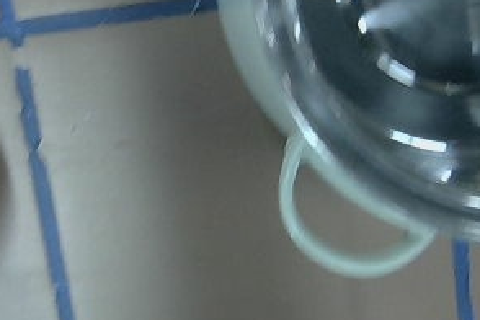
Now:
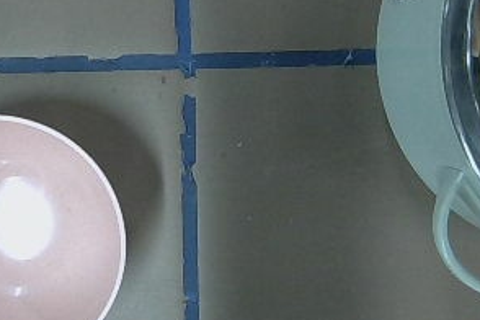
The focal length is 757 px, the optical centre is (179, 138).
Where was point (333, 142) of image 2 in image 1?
[193, 100]
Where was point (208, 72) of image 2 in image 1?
[39, 39]
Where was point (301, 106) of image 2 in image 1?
[150, 64]
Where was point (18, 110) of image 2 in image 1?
out of view
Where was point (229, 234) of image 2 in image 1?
[91, 214]
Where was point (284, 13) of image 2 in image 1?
out of view
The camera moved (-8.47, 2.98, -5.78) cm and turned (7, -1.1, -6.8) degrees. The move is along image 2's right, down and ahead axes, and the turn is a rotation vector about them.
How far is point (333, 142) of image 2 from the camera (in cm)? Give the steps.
Match in image 1: (193, 100)
Lens distortion: small
Without the rotation = (193, 100) rotated by (-7, 1.1, 6.8) degrees = (206, 195)
Shift in x = 206 - 333 = -127 px
Pixels from centre = 206 - 179 = 27 px
Depth = (focal length * move right - pixels from centre * move ahead) / shift = (757 * (-8.47) - 27 * (-5.78)) / (-127) = (-6411.79 - (-156.06)) / (-127) = -6255.73 / (-127) = 49.3 cm
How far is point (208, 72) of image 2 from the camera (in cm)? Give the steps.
Match in image 1: (39, 39)
Lens distortion: small
Without the rotation = (39, 39) rotated by (-7, 1.1, 6.8) degrees = (62, 117)
Shift in x = 62 - 208 = -146 px
Pixels from centre = 62 - 179 = -117 px
Depth = (focal length * move right - pixels from centre * move ahead) / shift = (757 * (-8.47) - (-117) * (-5.78)) / (-146) = (-6411.79 - 676.26) / (-146) = -7088.05 / (-146) = 48.5 cm
